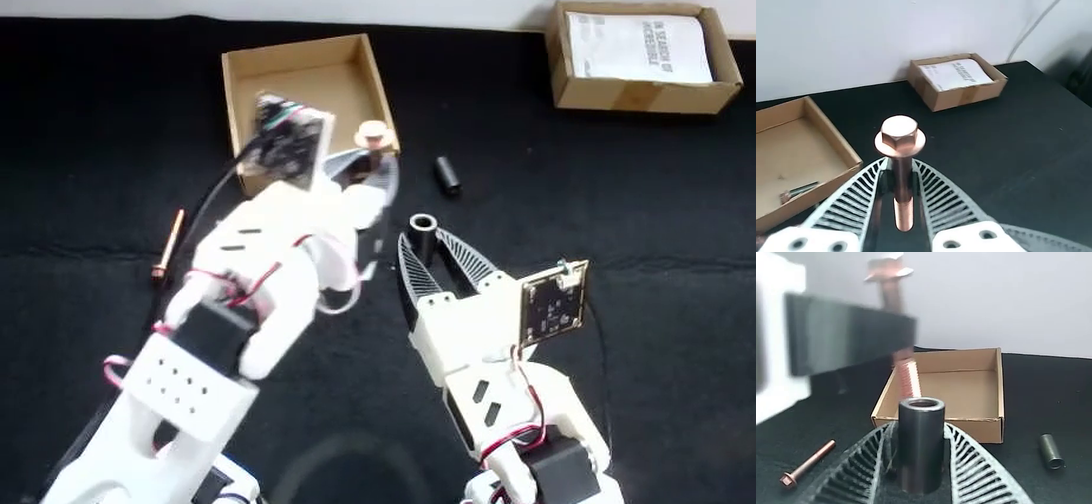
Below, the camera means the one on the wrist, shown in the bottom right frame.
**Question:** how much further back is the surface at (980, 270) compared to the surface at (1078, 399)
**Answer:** 2.5 inches

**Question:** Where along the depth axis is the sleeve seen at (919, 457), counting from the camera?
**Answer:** 4.6 inches

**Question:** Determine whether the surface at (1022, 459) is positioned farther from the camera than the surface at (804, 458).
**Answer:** No

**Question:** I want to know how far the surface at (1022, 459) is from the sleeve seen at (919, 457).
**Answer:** 9.7 inches

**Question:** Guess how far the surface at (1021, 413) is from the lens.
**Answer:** 15.4 inches

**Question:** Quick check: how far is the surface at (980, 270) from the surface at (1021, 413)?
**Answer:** 8.9 inches

